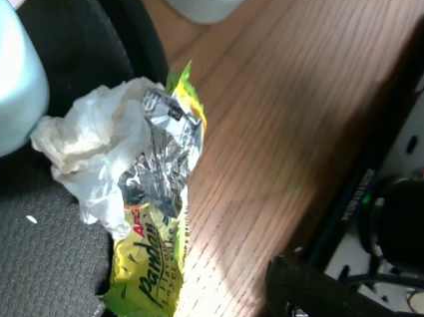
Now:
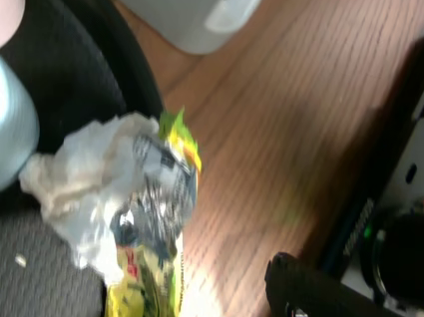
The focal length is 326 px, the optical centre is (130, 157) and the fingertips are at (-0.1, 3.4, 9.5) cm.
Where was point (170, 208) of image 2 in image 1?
[175, 163]
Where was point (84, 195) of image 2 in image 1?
[93, 156]
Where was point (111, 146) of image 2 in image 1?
[119, 108]
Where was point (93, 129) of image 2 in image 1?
[101, 91]
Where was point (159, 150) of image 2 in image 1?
[166, 102]
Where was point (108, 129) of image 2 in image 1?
[116, 91]
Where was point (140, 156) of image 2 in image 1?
[148, 109]
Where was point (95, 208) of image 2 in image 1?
[103, 167]
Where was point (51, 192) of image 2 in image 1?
[61, 152]
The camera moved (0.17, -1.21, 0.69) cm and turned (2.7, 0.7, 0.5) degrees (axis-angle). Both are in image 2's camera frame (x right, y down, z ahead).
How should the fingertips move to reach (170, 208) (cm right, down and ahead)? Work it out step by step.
Match in image 1: (175, 163)
Lens distortion: small
With the camera's turn undone = (175, 163) rotated by (-2.7, -0.7, -0.5) degrees = (171, 178)
Parallax in y = 178 - 208 = -30 px
Pixels from centre = 178 - 157 = 21 px
Depth = (focal length · move down - pixels from centre · move ahead) / parallax = (326 · (-1.21) - 21 · 0.69) / (-30) = (-394.46 - 14.49) / (-30) = -408.95 / (-30) = 13.6 cm
Right of the camera = (x - centre x) · depth / focal length = (170 - 130) · 13.6 / 326 = 1.7 cm
Down from the camera = (y - centre y) · depth / focal length = (208 - 157) · 13.6 / 326 = 2.1 cm
Offset = (right, down, depth) - fingertips = (1.7, 2.1, 13.6) - (-0.1, 3.4, 9.5) = (1.8, -1.3, 4.1) cm
Would closing now pinch that exact spot? no
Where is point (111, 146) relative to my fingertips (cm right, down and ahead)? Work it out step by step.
Match in image 1: (119, 108)
Lens distortion: small
With the camera's turn undone = (119, 108) rotated by (-2.7, -0.7, -0.5) degrees = (115, 124)
Parallax in y = 124 - 146 = -22 px
Pixels from centre = 124 - 157 = -33 px
Depth = (focal length · move down - pixels from centre · move ahead) / parallax = (326 · (-1.21) - (-33) · 0.69) / (-22) = (-394.46 - (-22.77)) / (-22) = -371.69 / (-22) = 16.9 cm
Right of the camera = (x - centre x) · depth / focal length = (111 - 130) · 16.9 / 326 = -1.0 cm
Down from the camera = (y - centre y) · depth / focal length = (146 - 157) · 16.9 / 326 = -0.6 cm
Offset = (right, down, depth) - fingertips = (-1.0, -0.6, 16.9) - (-0.1, 3.4, 9.5) = (-0.9, -4.0, 7.4) cm
Would closing now pinch that exact spot? no
